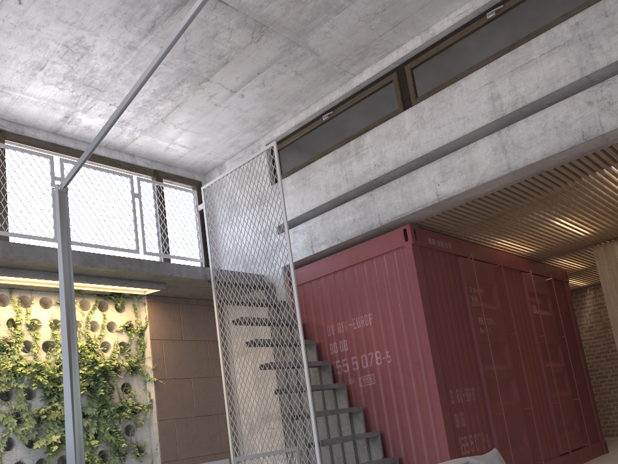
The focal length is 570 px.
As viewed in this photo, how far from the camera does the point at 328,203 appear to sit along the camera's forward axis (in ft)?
23.4

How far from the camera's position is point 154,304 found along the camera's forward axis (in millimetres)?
7222

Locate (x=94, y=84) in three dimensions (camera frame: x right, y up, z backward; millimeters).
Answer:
(-2338, 1581, -6500)

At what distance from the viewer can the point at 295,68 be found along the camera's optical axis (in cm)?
678

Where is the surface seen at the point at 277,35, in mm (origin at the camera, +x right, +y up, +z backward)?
(-322, 1983, -6210)

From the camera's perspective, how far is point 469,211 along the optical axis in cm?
644

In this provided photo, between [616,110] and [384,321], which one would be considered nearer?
[616,110]

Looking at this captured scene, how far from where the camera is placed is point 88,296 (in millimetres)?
6807

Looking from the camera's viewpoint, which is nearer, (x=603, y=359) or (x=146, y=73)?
(x=146, y=73)

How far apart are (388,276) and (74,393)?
4099 millimetres

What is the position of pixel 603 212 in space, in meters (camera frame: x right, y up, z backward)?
(3.65, 0.23, -7.22)

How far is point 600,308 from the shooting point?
12014mm

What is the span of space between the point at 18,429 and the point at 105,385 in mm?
1043

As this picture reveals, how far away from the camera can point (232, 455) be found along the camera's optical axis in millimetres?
6129

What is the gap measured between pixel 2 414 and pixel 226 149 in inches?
176

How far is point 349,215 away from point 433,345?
183 centimetres

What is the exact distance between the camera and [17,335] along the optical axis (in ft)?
19.8

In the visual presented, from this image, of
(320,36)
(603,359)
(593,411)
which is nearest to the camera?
(320,36)

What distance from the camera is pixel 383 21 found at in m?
6.26

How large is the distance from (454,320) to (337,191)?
205 centimetres

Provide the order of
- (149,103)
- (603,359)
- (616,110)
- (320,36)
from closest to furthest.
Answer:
1. (616,110)
2. (320,36)
3. (149,103)
4. (603,359)

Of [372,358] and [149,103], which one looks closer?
[372,358]

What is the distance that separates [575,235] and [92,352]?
21.6 feet
